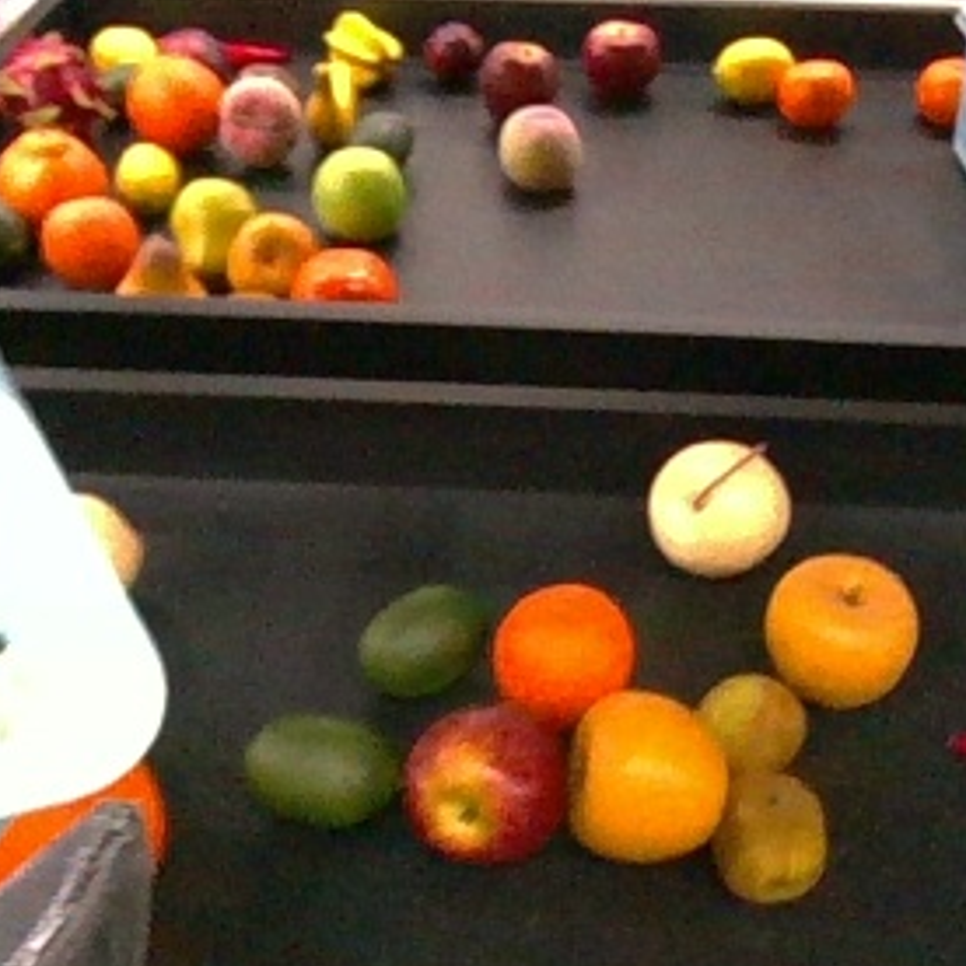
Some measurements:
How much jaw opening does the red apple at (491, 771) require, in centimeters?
around 7.8 centimeters
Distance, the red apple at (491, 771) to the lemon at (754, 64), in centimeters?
around 116.0 centimeters
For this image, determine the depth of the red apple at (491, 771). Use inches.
around 26.3 inches
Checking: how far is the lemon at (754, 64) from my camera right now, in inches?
around 62.3 inches
